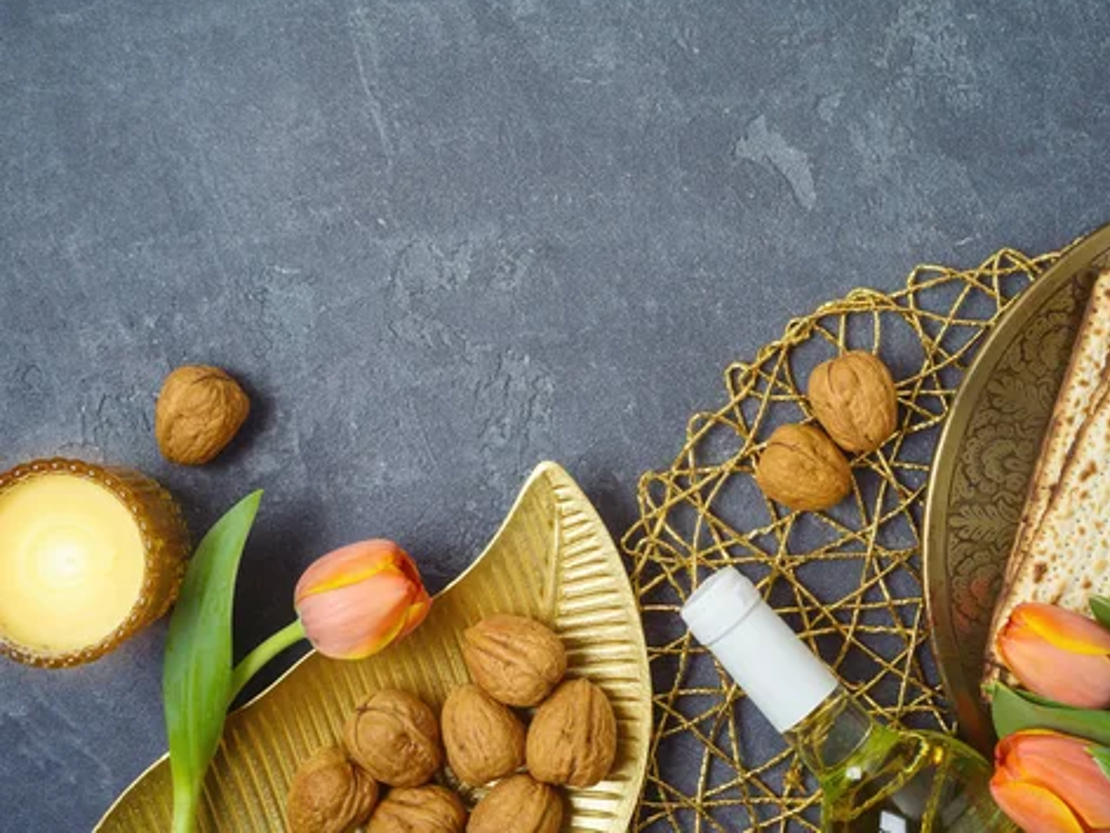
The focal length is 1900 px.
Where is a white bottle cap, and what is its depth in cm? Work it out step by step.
Pixel: (758, 648)
Edge pixels: (701, 584), (812, 709)
Size in pixels = √((812 − 701)² + (709 − 584)²) = 167 px
Real size ≈ 5.6 cm
Depth = focal length × real size ÷ size in pixels = 1900 × 5.6 ÷ 167 = 63.7 cm
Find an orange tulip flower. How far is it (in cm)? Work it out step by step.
Pixel: (360, 598)
Edge pixels: (302, 622), (419, 575)
Size in pixels = √((419 − 302)² + (622 − 575)²) = 126 px
Real size ≈ 4.8 cm
Depth = focal length × real size ÷ size in pixels = 1900 × 4.8 ÷ 126 = 72.4 cm
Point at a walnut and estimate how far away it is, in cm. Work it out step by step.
Pixel: (572, 737)
Edge pixels: (560, 782), (586, 681)
Size in pixels = √((586 − 560)² + (782 − 681)²) = 104 px
Real size ≈ 4.0 cm
Depth = focal length × real size ÷ size in pixels = 1900 × 4.0 ÷ 104 = 73.1 cm
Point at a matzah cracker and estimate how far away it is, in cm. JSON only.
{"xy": [1078, 405], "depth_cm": 74.4}
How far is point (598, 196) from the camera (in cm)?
80.0
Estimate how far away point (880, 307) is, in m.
0.79
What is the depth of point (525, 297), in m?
0.80
